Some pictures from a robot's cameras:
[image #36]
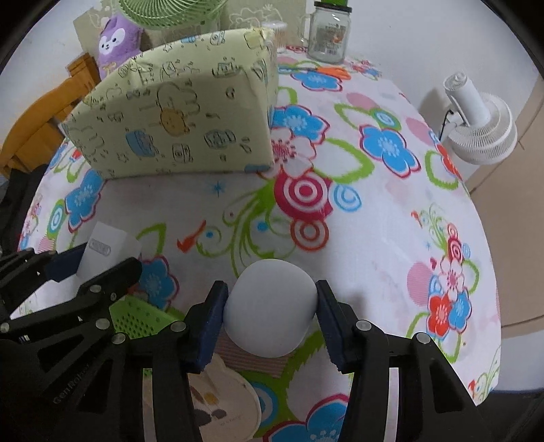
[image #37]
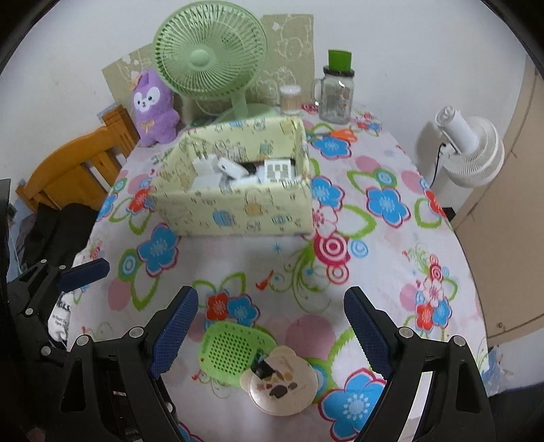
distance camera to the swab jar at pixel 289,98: 44.2cm
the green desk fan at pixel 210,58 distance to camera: 24.1cm
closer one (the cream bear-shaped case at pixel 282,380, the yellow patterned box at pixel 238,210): the cream bear-shaped case
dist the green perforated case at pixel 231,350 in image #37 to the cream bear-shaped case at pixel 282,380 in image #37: 6.6cm
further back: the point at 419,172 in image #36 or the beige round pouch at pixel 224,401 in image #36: the point at 419,172 in image #36
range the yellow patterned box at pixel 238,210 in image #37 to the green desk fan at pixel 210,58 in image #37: 26.5cm
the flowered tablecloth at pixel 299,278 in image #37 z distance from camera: 25.2cm
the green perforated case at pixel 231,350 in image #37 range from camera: 20.4cm
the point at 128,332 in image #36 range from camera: 11.7cm
